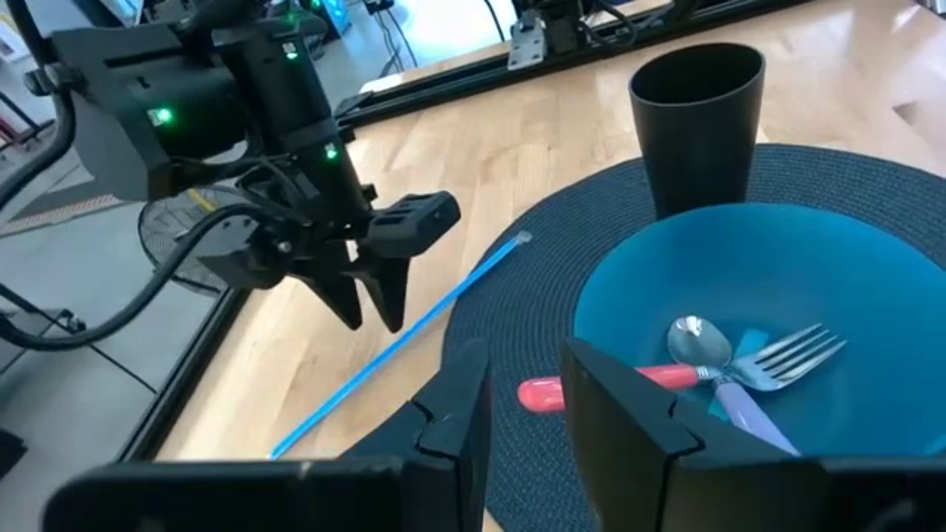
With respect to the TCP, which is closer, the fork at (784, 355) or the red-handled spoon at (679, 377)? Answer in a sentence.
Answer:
Looking at the fork at (784, 355) and the red-handled spoon at (679, 377), the one closer to the robot's fingers is the red-handled spoon.
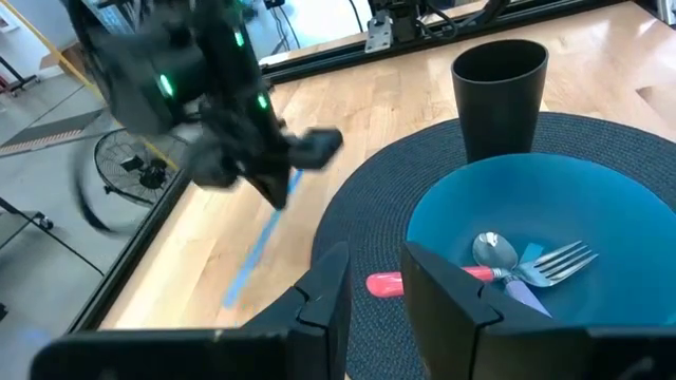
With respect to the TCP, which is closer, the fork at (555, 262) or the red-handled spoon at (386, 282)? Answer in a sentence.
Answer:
Looking at the fork at (555, 262) and the red-handled spoon at (386, 282), the one closer to the robot's fingers is the red-handled spoon.
